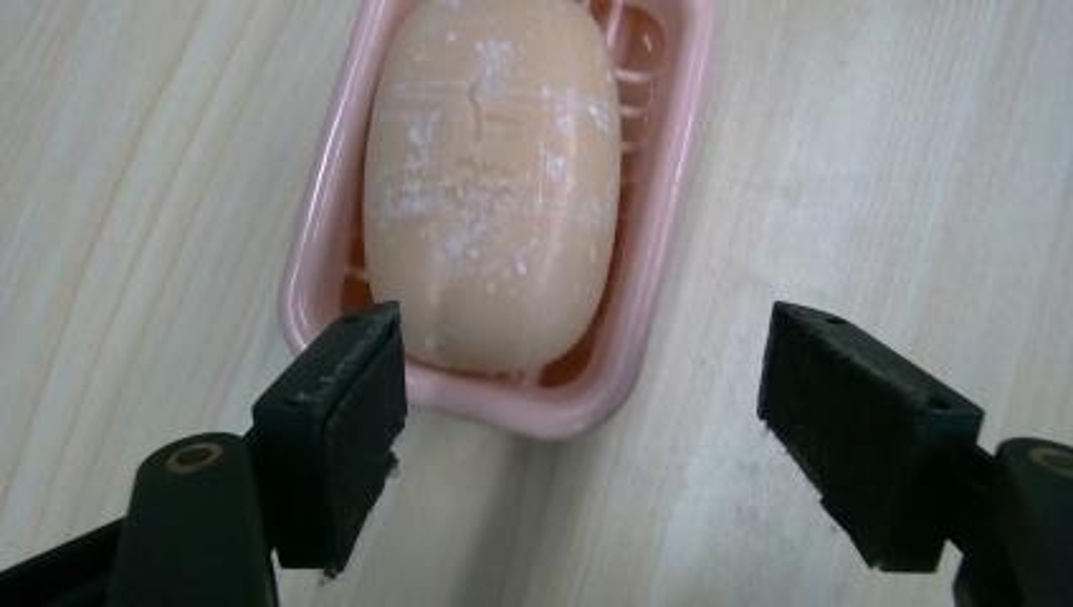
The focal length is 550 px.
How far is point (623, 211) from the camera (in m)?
0.134
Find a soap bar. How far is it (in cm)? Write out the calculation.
Location: (494, 153)
Edge pixels: (365, 185), (618, 185)
Size in the image = 618 - 365 = 253 px
Actual size ≈ 5.6 cm
Depth = focal length × actual size / size in the image = 550 × 5.6 / 253 = 12.2 cm
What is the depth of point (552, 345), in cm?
12.1
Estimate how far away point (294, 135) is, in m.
0.162
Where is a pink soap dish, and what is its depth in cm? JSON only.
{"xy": [552, 400], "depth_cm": 12.5}
